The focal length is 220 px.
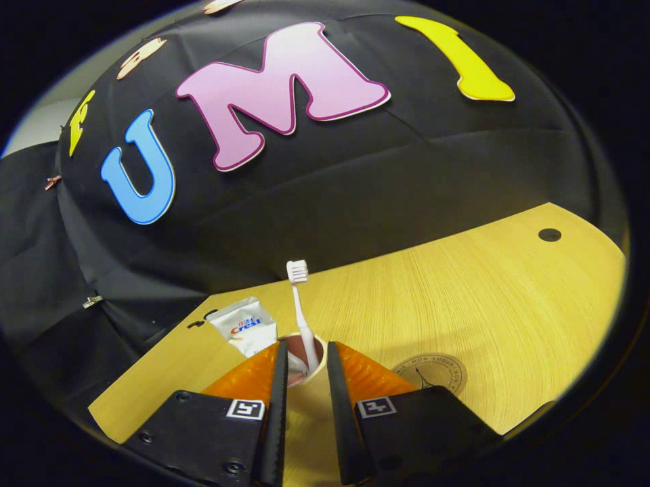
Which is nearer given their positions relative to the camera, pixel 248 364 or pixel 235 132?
pixel 248 364

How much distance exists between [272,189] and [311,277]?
234 millimetres

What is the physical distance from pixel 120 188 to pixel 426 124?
77.7cm

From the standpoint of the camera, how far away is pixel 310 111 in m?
0.32

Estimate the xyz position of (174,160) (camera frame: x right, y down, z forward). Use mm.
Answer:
(-326, -216, 368)

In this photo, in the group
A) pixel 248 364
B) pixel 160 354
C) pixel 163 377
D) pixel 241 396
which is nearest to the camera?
pixel 241 396

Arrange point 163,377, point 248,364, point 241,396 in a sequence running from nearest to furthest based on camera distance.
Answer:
1. point 241,396
2. point 248,364
3. point 163,377

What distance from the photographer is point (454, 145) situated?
0.32 meters

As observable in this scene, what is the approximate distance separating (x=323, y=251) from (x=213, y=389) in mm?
401

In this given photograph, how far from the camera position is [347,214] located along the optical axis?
414 millimetres

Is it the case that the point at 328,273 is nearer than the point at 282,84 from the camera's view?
No

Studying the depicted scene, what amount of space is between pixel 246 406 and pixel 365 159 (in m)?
0.40

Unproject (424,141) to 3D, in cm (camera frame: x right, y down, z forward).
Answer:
(18.4, -20.7, 32.4)

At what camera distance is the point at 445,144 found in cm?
31.9

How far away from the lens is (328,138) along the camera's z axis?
1.120 ft

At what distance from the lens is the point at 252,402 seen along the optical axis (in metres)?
0.06

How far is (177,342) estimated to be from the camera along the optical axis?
39.9cm

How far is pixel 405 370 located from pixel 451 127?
0.43m

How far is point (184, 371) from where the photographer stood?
11.31 inches

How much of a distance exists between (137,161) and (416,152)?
640 millimetres

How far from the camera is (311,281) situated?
46.8 cm

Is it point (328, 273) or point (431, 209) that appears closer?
point (431, 209)

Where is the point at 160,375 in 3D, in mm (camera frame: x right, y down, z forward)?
(-344, 328, 286)
